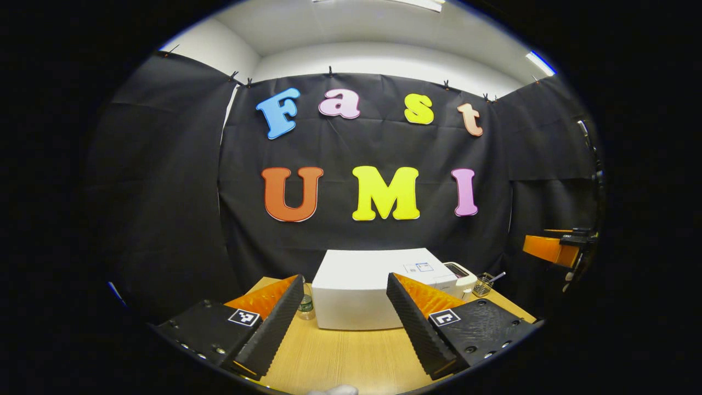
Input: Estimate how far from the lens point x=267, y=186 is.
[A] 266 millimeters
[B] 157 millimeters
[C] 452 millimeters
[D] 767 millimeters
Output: [D] 767 millimeters
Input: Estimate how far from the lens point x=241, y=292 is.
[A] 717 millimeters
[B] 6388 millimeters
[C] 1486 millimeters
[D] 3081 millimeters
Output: [A] 717 millimeters
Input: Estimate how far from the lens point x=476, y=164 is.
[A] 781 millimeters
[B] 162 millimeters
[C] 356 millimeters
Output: [A] 781 millimeters
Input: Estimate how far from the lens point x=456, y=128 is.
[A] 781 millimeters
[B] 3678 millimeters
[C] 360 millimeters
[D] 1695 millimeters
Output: [A] 781 millimeters
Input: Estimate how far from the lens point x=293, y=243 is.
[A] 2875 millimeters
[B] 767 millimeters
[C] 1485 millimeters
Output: [B] 767 millimeters
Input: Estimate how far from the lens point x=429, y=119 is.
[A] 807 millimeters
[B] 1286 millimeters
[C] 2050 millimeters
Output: [A] 807 millimeters
